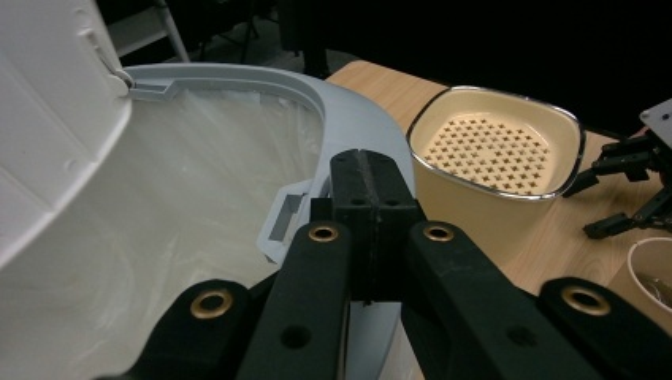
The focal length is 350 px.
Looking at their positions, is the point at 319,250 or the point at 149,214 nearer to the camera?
the point at 319,250

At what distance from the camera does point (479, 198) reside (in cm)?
27.7

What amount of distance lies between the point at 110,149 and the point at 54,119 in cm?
2.8

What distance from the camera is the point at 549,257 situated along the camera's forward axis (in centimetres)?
37.0

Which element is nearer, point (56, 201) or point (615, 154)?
point (56, 201)

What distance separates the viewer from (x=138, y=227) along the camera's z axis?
237mm

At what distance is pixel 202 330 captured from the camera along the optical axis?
0.177 ft

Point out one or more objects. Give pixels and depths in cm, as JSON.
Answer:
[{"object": "thin translucent liner", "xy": [183, 197], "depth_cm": 24.1}]

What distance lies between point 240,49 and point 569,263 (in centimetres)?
225.7

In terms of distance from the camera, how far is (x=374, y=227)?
82 millimetres

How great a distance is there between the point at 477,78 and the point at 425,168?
3.387 ft

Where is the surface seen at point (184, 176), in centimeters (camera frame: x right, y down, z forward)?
(-10.2, -0.9, 23.1)

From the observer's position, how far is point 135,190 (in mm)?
225

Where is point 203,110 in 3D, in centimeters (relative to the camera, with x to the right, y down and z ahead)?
(-7.8, -4.7, 20.2)

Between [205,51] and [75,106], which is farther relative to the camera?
[205,51]

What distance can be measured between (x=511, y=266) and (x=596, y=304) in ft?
1.130

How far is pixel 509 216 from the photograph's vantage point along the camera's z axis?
11.20 inches

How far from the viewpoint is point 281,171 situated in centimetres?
22.3
